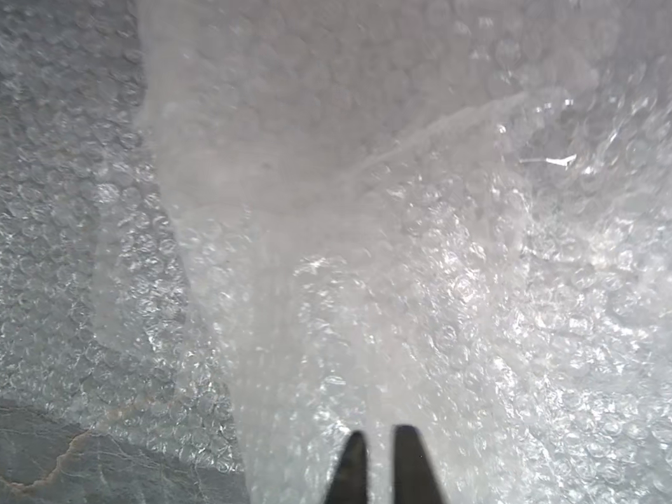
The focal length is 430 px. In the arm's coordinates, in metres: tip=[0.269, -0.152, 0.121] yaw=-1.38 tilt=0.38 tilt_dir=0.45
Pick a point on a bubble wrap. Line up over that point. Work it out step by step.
Bubble wrap: at (86, 339)
Spot straight below the gripper: (402, 316)
Error right in the picture ≈ -0.166 m
Error up in the picture ≈ -0.018 m
Picture right, in the arm's axes = (cos(yaw), sin(yaw)) = (cos(-1.38), sin(-1.38)) = (0.190, -0.982)
Picture up, in the arm's axes = (-sin(yaw), cos(yaw)) = (0.982, 0.190)
Move = error right × picture right + error up × picture up = -0.166 × (0.190, -0.982) + (-0.018) × (0.982, 0.190) = (-0.049, 0.160) m
Target = tip + move = (0.269, -0.152) + (-0.049, 0.160) = (0.220, 0.008) m
Length of the move = √((-0.049)² + 0.160²) = 0.167 m
Lined up already (within 0.02 m)? 0.167 ≥ 0.02, so no
